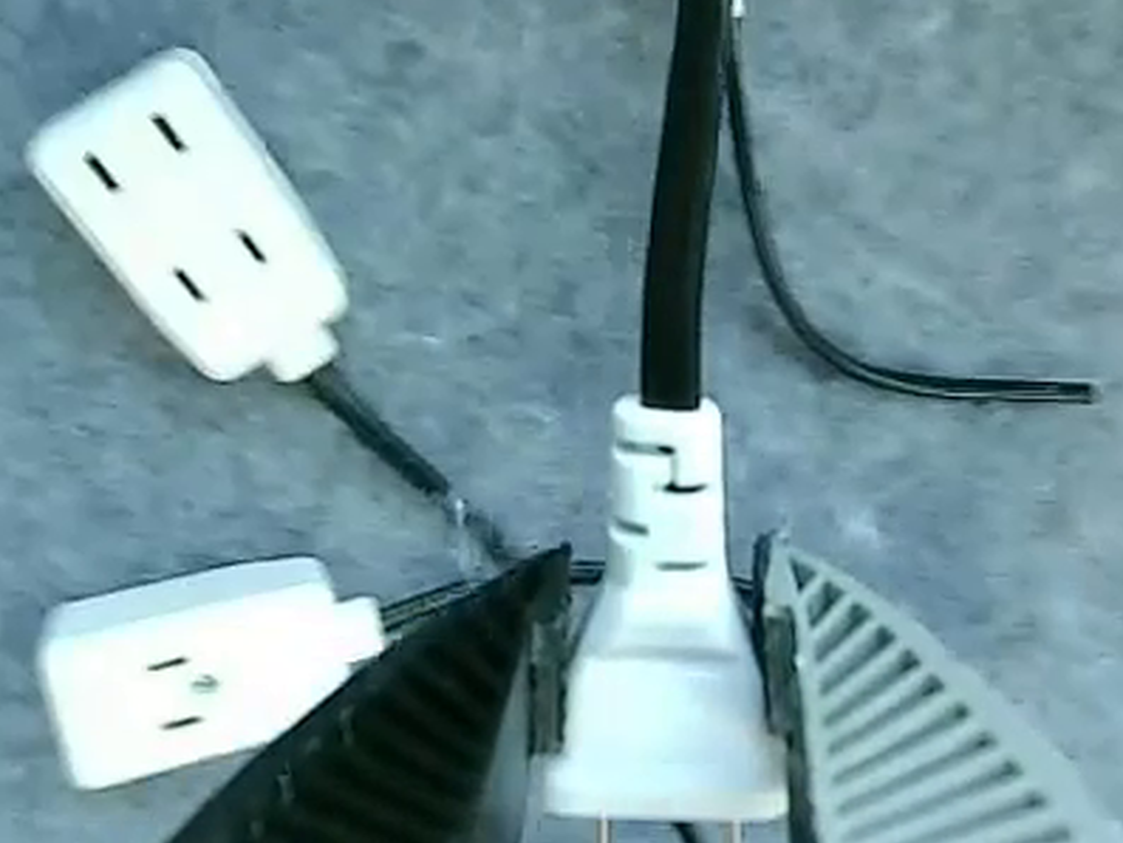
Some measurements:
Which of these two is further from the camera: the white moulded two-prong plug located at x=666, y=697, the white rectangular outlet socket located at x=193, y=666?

The white rectangular outlet socket

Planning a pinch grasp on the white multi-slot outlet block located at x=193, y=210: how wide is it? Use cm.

3.1 cm

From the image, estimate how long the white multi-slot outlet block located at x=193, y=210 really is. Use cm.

5.4 cm

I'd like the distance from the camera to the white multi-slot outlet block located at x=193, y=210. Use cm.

20.6 cm

